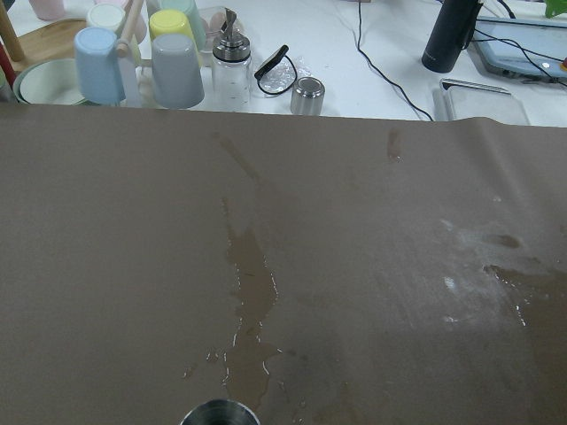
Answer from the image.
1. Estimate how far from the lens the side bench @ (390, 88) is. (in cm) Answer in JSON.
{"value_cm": 82.6}
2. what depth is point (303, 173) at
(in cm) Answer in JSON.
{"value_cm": 50.9}
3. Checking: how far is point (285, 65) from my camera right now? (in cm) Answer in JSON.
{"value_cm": 82.3}
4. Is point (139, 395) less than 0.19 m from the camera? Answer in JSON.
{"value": false}
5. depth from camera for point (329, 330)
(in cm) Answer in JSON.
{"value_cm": 38.5}
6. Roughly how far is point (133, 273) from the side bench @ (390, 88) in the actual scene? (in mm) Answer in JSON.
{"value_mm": 636}
